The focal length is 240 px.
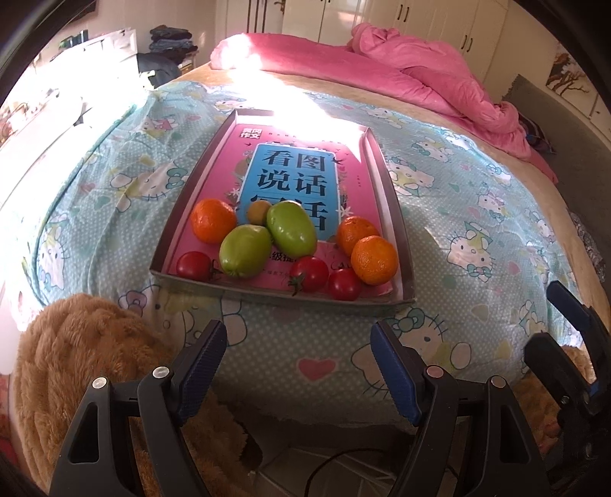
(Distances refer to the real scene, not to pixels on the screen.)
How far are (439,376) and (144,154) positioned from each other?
41.4 centimetres

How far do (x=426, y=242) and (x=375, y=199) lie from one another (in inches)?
3.26

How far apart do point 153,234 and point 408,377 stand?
0.791 feet

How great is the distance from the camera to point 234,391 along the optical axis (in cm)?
17.0

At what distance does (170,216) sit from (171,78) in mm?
1521

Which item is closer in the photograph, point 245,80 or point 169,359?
point 169,359

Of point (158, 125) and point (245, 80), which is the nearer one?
point (158, 125)

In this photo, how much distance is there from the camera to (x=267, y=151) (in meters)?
0.30

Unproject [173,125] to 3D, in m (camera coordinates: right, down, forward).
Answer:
(-0.224, -0.239, 0.320)

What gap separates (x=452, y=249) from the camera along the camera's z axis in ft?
0.86

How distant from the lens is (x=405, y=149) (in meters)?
0.39

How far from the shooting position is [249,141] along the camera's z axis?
0.31 m

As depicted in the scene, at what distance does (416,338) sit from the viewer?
19.5 cm

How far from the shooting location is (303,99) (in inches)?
17.14

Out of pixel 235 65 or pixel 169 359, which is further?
pixel 235 65

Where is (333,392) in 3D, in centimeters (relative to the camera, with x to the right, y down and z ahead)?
(2.8, 11.0, 17.7)

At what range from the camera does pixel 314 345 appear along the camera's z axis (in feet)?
0.61

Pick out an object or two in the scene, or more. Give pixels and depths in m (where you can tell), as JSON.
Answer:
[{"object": "shallow grey tray", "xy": [386, 179], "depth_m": 0.264}, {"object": "small brownish fruit", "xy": [257, 212], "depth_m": 0.211}, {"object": "brown plush", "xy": [76, 363]}]
